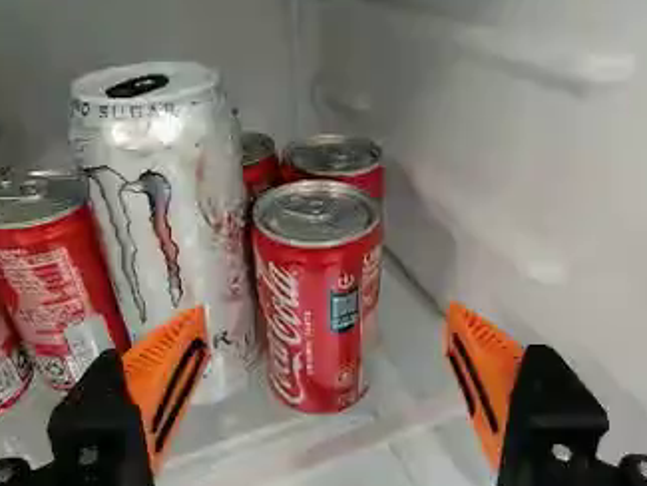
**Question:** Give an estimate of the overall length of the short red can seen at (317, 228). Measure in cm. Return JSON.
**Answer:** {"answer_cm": 10.9}

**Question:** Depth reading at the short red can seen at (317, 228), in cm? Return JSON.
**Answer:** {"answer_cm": 19.5}

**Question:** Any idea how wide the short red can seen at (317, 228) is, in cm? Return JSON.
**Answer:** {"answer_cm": 5.0}

